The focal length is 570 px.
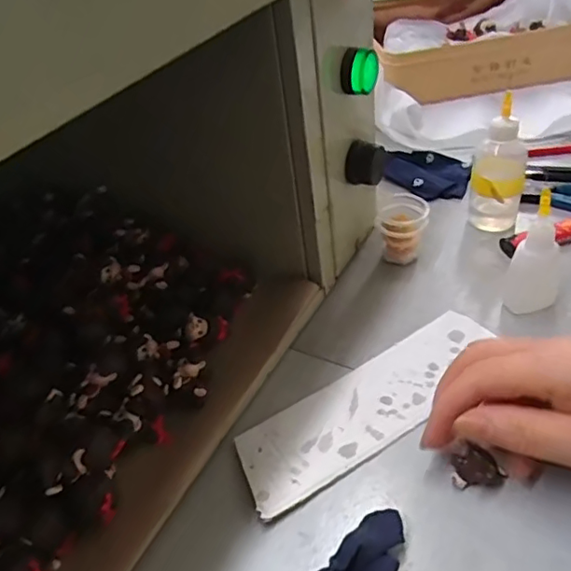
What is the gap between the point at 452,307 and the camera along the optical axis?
40.7cm

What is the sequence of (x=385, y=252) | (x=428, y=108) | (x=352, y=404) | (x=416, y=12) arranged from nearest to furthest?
1. (x=352, y=404)
2. (x=385, y=252)
3. (x=428, y=108)
4. (x=416, y=12)

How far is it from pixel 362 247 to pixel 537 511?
233 mm

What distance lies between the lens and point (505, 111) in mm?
417

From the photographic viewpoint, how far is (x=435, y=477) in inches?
12.08

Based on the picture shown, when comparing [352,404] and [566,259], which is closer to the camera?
[352,404]

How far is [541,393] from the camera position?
268mm

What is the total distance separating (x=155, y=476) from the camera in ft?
1.026

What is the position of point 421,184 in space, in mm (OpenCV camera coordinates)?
(122, -91, 515)

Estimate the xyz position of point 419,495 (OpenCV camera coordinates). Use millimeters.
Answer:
(70, 110, 300)

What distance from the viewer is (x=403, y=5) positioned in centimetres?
80.2

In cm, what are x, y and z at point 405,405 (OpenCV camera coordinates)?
(7.1, 7.1, 34.1)

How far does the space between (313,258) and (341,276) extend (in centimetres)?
5.1

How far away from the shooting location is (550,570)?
0.266 metres

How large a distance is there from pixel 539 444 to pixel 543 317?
0.139 meters

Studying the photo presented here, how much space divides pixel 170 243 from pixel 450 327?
0.688 feet

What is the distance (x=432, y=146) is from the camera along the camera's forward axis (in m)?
0.574

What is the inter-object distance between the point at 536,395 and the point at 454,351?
0.321 ft

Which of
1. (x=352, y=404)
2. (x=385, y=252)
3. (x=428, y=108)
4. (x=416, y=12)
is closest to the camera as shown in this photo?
(x=352, y=404)

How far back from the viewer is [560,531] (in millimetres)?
278

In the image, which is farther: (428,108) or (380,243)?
(428,108)

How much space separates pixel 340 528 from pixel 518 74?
56.1 centimetres

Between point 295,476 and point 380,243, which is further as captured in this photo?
point 380,243
